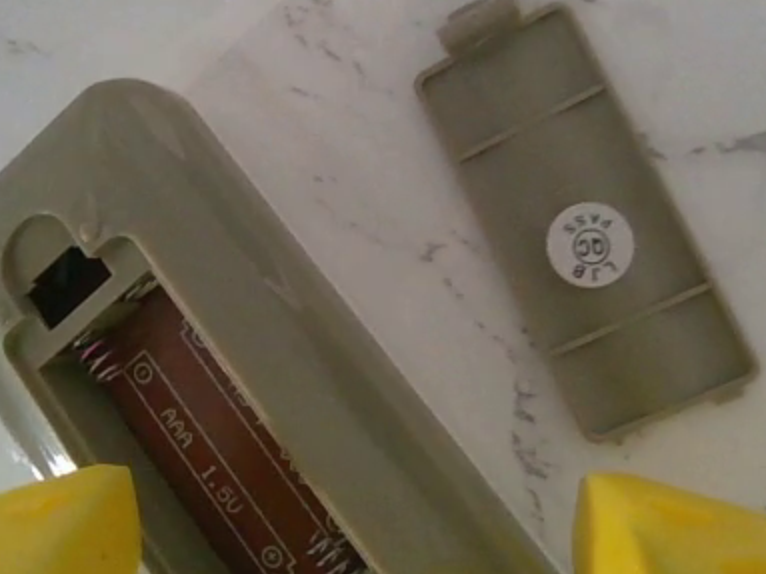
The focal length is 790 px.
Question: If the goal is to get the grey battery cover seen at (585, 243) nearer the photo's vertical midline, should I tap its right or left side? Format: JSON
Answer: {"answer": "right"}

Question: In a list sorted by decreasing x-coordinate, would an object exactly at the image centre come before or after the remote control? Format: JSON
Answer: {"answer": "before"}

